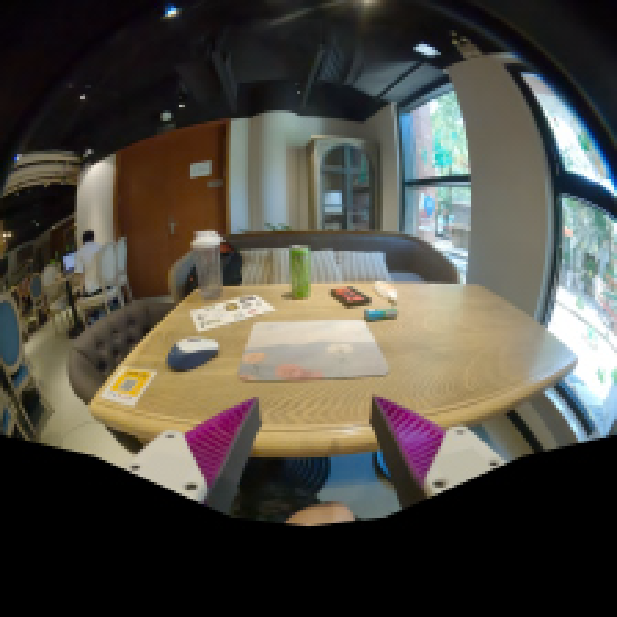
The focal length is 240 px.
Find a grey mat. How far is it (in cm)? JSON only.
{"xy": [315, 348], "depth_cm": 46.2}
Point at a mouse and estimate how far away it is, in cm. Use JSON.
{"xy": [194, 353], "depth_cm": 40.0}
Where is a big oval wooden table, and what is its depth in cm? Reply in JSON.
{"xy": [455, 345], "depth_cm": 44.1}
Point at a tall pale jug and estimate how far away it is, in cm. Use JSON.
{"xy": [207, 265], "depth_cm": 68.2}
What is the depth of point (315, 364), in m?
0.41
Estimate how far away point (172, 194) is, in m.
2.68
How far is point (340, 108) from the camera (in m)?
2.41
